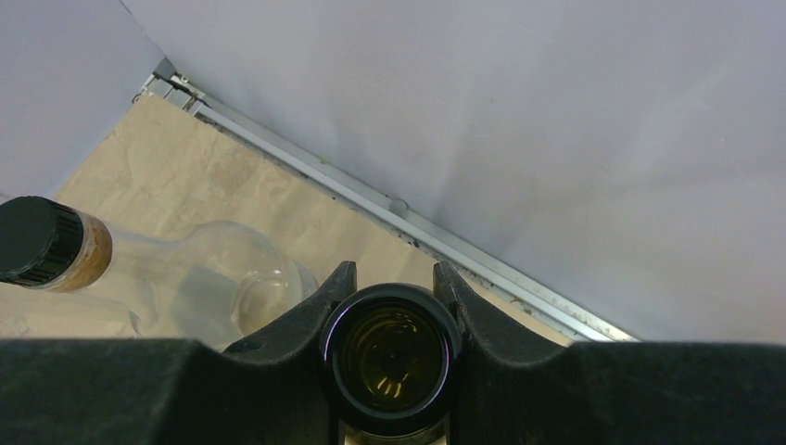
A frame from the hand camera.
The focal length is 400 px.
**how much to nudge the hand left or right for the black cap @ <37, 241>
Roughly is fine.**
left: 11 centimetres

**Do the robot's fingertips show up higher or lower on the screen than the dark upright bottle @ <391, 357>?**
higher

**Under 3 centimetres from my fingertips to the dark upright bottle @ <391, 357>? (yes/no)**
no

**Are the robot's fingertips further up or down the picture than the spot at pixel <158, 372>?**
up

